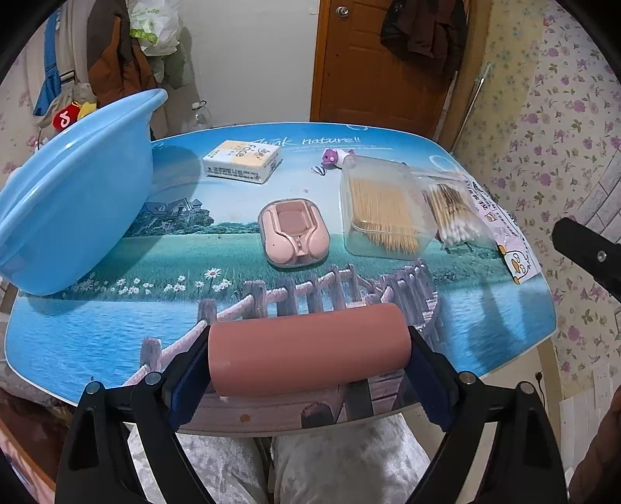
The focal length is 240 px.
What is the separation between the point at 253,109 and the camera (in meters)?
1.29

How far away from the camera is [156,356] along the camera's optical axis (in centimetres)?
10.7

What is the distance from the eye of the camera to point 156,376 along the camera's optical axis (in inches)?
2.58

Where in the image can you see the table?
(97, 334)

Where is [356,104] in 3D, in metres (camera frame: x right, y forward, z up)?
(0.303, 1.277, 1.020)

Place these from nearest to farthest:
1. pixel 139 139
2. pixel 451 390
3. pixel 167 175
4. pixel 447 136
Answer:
pixel 451 390 → pixel 139 139 → pixel 167 175 → pixel 447 136

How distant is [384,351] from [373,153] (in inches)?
9.82

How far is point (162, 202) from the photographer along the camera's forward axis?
7.40 inches

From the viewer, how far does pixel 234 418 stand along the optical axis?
0.308 ft

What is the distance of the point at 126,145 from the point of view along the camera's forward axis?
0.10 meters

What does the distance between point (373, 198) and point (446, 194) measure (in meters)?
0.08

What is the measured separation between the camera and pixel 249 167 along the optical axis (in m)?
0.19

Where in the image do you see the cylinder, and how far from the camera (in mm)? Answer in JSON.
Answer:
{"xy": [308, 349], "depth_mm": 88}

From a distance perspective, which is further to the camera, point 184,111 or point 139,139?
point 184,111

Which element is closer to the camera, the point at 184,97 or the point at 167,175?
the point at 167,175

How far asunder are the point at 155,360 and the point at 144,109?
15.5cm

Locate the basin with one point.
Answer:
[73,217]

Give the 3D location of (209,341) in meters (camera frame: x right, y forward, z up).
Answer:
(-0.041, 0.087, -0.032)

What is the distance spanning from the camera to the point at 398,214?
0.16m

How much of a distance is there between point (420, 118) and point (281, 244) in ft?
5.72
